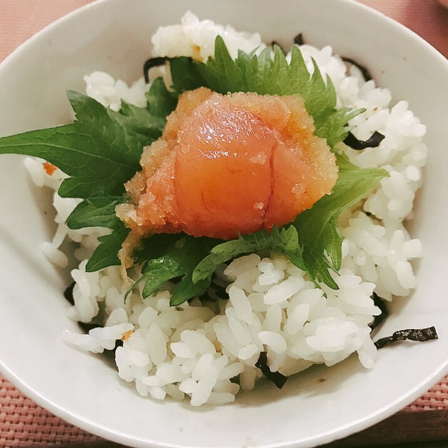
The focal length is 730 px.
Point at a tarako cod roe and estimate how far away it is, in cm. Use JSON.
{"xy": [229, 166], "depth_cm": 16.4}
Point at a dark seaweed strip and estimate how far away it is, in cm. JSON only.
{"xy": [408, 336], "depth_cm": 16.3}
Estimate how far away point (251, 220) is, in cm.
16.7
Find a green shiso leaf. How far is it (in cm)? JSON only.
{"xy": [268, 82], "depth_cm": 19.0}
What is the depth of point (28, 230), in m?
0.186
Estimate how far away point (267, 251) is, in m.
0.175
